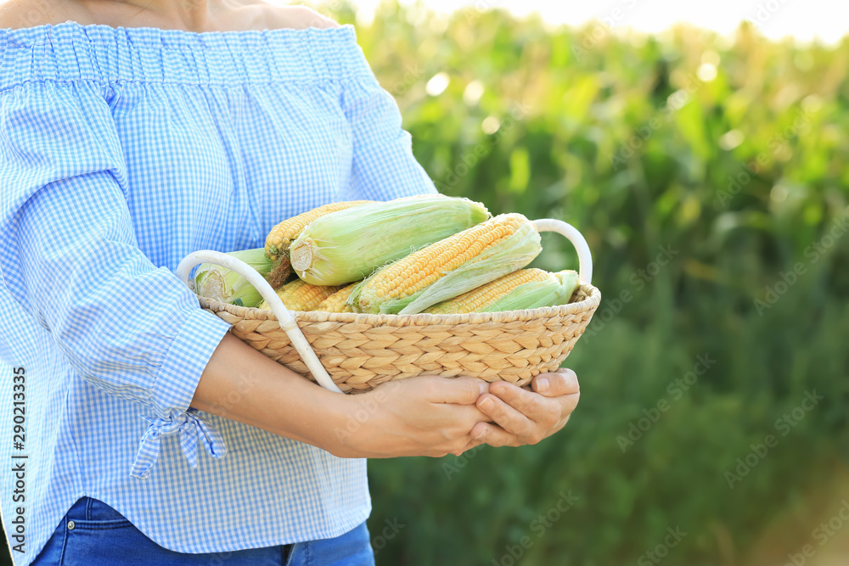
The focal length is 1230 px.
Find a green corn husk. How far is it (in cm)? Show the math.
Pixel: (377, 235)
Edges: (290, 260), (482, 204)
Span in pixels = √((482 − 290)² + (260 − 204)²) = 200 px
True span ≈ 20.6 cm
Depth = focal length × true span ÷ span in pixels = 1230 × 20.6 ÷ 200 = 126.7 cm
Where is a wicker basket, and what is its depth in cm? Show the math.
Pixel: (408, 334)
Edges: (201, 304), (581, 331)
Span in pixels = √((581 − 201)² + (331 − 304)²) = 381 px
True span ≈ 36.3 cm
Depth = focal length × true span ÷ span in pixels = 1230 × 36.3 ÷ 381 = 117.2 cm
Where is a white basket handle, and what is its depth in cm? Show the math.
Pixel: (272, 302)
Edges: (202, 249), (341, 390)
Span in pixels = √((341 − 202)² + (390 − 249)²) = 198 px
True span ≈ 18.6 cm
Depth = focal length × true span ÷ span in pixels = 1230 × 18.6 ÷ 198 = 115.5 cm
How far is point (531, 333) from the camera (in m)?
1.20
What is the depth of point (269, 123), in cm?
136.8
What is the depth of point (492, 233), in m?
1.29
